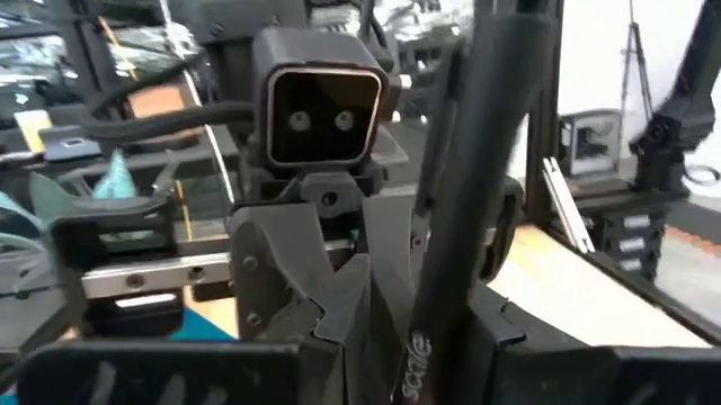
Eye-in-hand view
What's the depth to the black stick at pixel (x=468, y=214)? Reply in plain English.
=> Somewhere near 64 mm.
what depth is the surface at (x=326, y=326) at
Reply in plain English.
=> It's 61 mm away.
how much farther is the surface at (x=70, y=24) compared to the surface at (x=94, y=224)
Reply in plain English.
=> Something like 702 mm.
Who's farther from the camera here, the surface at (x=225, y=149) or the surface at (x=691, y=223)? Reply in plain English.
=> The surface at (x=691, y=223) is more distant.
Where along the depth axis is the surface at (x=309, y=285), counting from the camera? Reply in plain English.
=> Approximately 119 mm.
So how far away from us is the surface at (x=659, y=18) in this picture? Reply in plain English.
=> The depth is 2712 mm.
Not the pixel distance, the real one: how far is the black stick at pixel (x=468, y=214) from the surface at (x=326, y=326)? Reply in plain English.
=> It comes to 31 mm.
